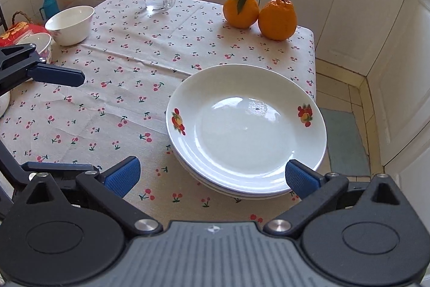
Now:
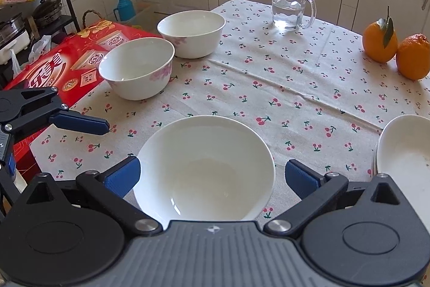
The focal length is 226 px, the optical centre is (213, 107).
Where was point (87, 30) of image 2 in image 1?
[8, 32]
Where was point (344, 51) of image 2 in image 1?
[204, 22]
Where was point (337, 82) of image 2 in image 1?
[180, 49]
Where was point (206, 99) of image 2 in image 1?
hidden
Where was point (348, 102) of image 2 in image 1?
[186, 63]
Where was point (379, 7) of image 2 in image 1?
out of view
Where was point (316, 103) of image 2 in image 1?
[152, 66]
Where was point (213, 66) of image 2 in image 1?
[83, 49]
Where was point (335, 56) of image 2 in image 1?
[191, 27]
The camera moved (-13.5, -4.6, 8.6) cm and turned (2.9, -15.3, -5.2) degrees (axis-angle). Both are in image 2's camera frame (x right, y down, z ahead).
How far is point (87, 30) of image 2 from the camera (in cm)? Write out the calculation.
Match in image 1: (8, 32)
Lens distortion: too large to triangulate
Estimated depth ~ 56.8 cm
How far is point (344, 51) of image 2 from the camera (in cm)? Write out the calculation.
Match in image 1: (204, 22)
Lens distortion: too large to triangulate
Estimated depth ~ 37.7 cm
